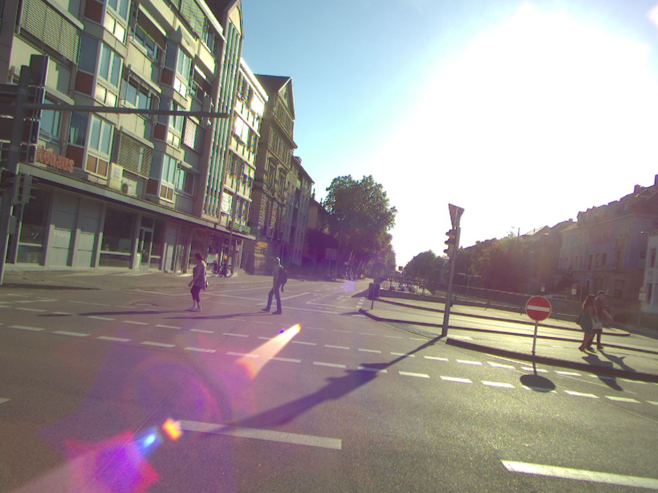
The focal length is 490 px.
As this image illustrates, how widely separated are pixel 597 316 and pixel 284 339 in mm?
8692

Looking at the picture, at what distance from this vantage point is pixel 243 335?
10026 mm

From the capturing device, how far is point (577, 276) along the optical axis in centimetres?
7259

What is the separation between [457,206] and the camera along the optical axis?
14.9 m

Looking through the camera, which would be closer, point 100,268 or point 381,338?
point 381,338

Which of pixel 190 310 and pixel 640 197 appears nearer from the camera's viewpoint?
pixel 190 310

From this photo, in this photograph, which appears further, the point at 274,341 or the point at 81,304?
the point at 81,304

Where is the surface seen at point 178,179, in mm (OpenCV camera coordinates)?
(-10245, -4384, 34428)

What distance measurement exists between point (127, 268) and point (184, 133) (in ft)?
38.0

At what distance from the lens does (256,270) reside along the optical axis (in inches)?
2006

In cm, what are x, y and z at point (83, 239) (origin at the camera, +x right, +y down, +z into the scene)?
(-1106, -26, 2305)

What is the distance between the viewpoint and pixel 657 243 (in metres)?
47.7

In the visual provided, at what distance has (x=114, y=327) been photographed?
9.15 metres

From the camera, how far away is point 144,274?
86.2 ft

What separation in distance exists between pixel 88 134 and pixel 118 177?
7.04 ft

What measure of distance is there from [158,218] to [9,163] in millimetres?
14629

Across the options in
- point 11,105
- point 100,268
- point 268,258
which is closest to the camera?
point 11,105

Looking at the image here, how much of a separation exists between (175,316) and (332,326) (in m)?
4.24

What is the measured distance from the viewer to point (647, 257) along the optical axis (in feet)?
161

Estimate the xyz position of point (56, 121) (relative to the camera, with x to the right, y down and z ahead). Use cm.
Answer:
(-1109, -488, 2110)

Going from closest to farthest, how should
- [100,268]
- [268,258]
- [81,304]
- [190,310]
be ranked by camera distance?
1. [81,304]
2. [190,310]
3. [100,268]
4. [268,258]

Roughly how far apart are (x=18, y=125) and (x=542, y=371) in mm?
15461

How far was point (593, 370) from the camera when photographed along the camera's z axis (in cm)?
1031
